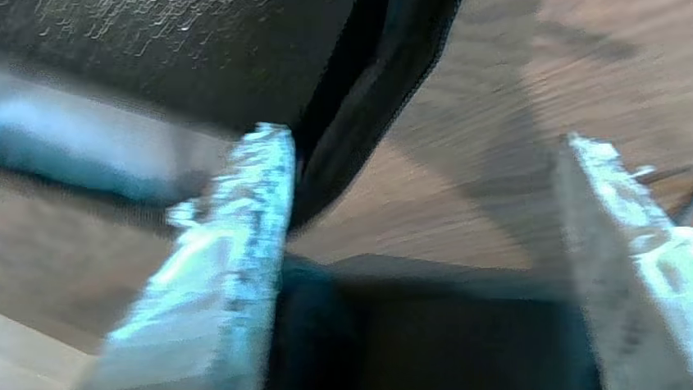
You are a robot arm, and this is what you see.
**does point (x=636, y=126) sit further than 76 cm away from the lens**
No.

**Distance from point (x=348, y=298) to point (x=318, y=290)? Tell me briefly.**
About 3.4 cm apart.

**What's the distance between point (x=298, y=115) and point (x=618, y=82)? Tell me briefly.**
Around 18.5 cm.

**Check whether the distance from the camera to point (x=334, y=260) is below 90 cm.**
Yes.

